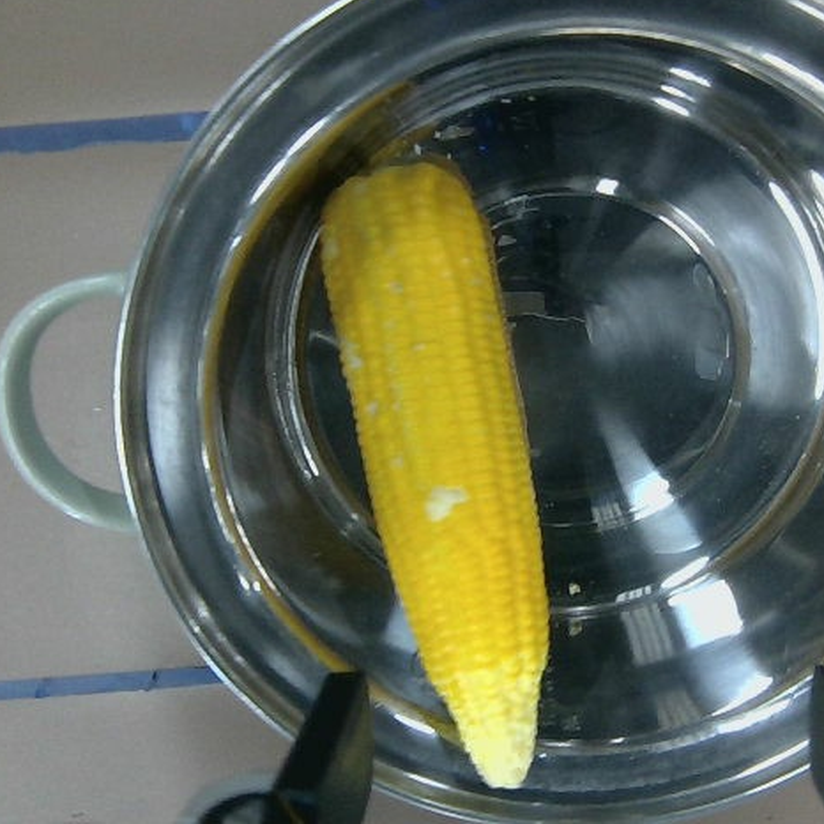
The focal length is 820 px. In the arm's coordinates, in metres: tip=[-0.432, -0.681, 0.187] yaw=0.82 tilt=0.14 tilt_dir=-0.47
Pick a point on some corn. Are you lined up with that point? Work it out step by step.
Corn: pixel (404, 241)
Where the gripper would land: (540, 450)
Gap right in the picture: about -0.038 m
Gap up in the picture: about 0.085 m
Picture right, in the arm's axes = (cos(yaw), sin(yaw)) = (cos(0.82), sin(0.82)) = (0.682, 0.731)
Picture up, in the arm's axes = (-sin(yaw), cos(yaw)) = (-0.731, 0.682)
Move = gap right * picture right + gap up * picture up = -0.038 * (0.682, 0.731) + 0.085 * (-0.731, 0.682) = (-0.088, 0.030) m
New position = tip + move = (-0.432, -0.681) + (-0.088, 0.030) = (-0.520, -0.651) m
Length of the move = sqrt((-0.088)^2 + 0.030^2) = 0.093 m
Lined up (within 0.02 m)? 0.093 >= 0.02, so no
